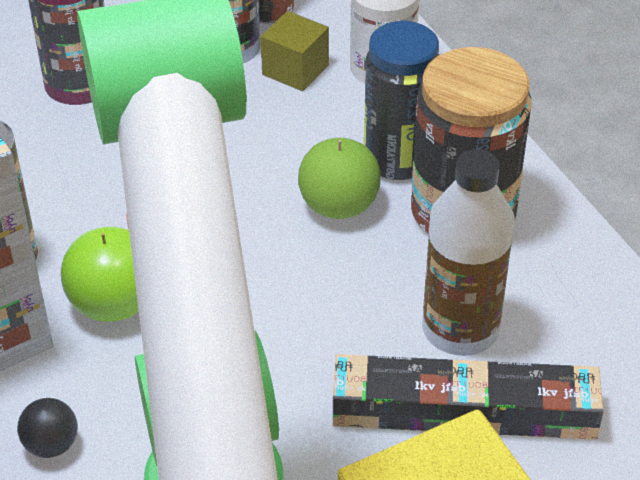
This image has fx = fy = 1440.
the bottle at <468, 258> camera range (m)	1.03
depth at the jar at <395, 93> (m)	1.16
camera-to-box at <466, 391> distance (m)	1.04
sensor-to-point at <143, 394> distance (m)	0.91
